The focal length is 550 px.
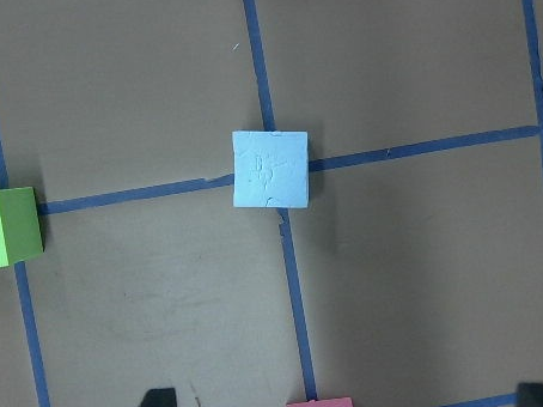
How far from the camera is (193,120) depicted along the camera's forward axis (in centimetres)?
49.1

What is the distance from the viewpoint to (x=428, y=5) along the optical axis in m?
0.475

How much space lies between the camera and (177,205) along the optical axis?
0.497 metres

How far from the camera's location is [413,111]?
18.96 inches

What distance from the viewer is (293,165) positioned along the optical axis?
430mm

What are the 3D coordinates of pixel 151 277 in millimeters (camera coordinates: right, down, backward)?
(-107, 66, -502)

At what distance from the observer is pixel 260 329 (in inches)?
19.68

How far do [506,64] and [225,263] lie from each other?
0.304 metres

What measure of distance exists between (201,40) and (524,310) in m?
0.374

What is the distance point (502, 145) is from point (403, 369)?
21.8 cm

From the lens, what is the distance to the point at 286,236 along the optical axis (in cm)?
49.4

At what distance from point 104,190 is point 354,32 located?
0.260m

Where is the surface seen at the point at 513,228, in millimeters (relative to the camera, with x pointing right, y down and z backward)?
(215, 22, -484)

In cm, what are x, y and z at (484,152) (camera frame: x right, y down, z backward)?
(18.8, -4.5, -48.1)

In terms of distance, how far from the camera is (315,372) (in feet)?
1.640

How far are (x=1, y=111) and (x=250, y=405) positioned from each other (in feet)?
1.119

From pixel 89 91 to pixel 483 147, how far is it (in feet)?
1.149

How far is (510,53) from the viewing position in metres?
0.474
